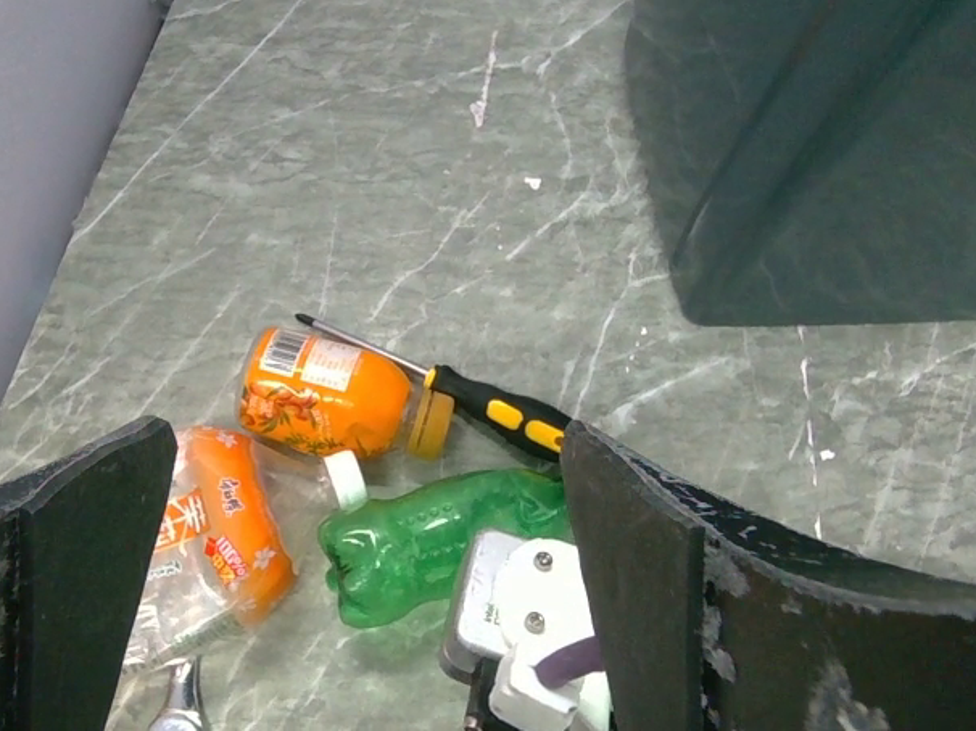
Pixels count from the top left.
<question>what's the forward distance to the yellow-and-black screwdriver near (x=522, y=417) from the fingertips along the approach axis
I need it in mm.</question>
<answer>142 mm from the fingertips.</answer>
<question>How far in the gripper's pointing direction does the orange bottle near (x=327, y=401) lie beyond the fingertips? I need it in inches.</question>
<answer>That'd be 5.3 in.</answer>
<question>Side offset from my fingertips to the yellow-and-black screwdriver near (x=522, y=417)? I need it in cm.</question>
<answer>Roughly 7.8 cm to the right.</answer>
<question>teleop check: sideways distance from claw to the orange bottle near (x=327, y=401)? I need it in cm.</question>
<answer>Probably 3.1 cm to the left.</answer>
